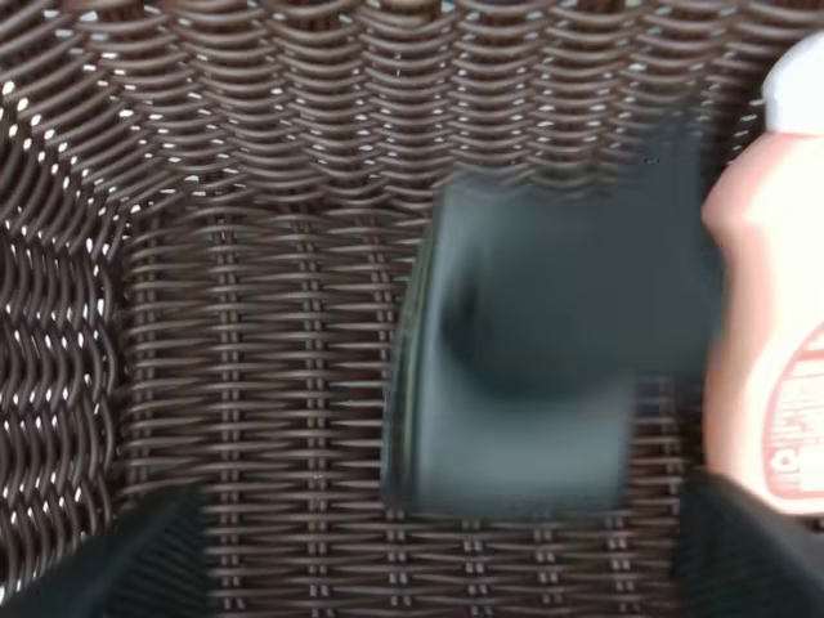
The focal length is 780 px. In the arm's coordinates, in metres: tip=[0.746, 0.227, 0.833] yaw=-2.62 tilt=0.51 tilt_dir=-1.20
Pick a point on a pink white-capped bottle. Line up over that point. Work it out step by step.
Pink white-capped bottle: at (766, 323)
Spot straight below the gripper: (401, 456)
Error right in the image ≈ 0.075 m
Error up in the image ≈ 0.032 m
Image right, in the arm's axes = (cos(yaw), sin(yaw)) = (cos(-2.62), sin(-2.62)) = (-0.867, -0.498)
Image up, in the arm's axes = (-sin(yaw), cos(yaw)) = (0.498, -0.867)
Move = error right × image right + error up × image up = 0.075 × (-0.867, -0.498) + 0.032 × (0.498, -0.867) = (-0.049, -0.065) m
Target = tip + move = (0.746, 0.227) + (-0.049, -0.065) = (0.697, 0.162) m
Length of the move = √((-0.049)² + (-0.065)²) = 0.081 m
Lined up before the move (within 0.02 m)? 0.081 ≥ 0.02, so no
